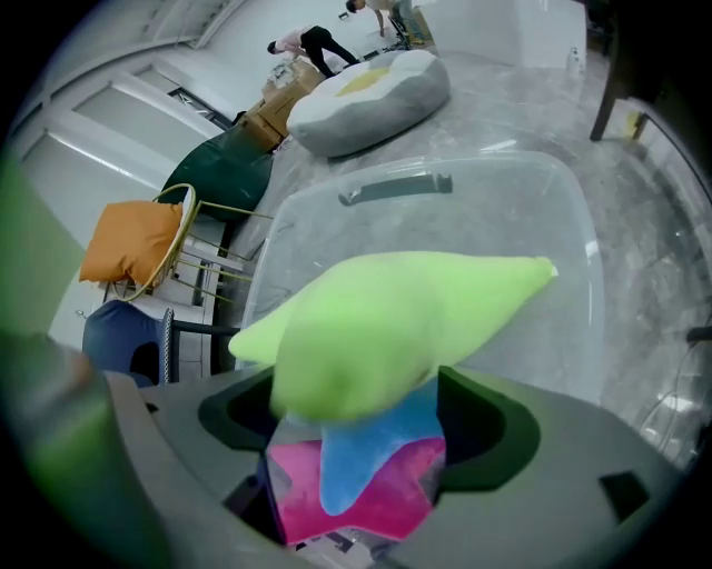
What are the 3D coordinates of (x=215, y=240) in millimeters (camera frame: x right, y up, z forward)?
(-1197, 380, 1105)

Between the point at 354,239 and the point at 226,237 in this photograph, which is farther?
the point at 226,237

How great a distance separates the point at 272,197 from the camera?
3.473ft

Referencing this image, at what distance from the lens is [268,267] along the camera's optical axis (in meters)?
0.277

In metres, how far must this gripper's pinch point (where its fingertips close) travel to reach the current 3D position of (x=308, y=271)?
0.240

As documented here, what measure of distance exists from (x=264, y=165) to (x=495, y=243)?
182.3 centimetres

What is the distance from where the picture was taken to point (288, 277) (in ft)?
0.992

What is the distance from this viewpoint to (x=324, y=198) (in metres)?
0.261

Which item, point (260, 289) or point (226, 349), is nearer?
point (260, 289)

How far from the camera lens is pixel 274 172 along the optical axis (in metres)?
1.220

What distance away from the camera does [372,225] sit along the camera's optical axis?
25.1cm

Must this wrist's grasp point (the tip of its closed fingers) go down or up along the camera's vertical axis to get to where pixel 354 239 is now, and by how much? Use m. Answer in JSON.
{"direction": "up", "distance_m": 0.130}

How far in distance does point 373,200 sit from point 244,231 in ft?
4.536

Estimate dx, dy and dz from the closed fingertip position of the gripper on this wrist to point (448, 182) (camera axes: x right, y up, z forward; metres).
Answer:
(0.117, 0.183, 0.070)

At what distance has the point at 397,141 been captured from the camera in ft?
1.873

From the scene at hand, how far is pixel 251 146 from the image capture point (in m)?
1.120

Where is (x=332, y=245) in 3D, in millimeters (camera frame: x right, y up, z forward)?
(-50, 73, 289)

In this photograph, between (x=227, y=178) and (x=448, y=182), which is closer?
(x=448, y=182)

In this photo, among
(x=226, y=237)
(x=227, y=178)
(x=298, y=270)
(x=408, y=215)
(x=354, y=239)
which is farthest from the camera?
(x=226, y=237)

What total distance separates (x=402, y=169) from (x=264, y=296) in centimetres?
30.1

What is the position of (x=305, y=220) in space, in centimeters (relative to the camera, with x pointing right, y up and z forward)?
(-10.1, 12.1, 28.7)

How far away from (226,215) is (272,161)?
2.556 ft

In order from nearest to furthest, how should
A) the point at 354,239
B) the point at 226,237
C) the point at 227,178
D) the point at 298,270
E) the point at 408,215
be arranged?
the point at 408,215, the point at 354,239, the point at 298,270, the point at 227,178, the point at 226,237

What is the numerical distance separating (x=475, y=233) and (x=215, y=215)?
1.634m

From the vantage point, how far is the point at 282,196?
0.966 meters

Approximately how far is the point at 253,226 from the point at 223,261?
14.48 inches

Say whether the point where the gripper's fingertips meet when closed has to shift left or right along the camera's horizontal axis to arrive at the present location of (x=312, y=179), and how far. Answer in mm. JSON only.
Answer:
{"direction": "left", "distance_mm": 262}
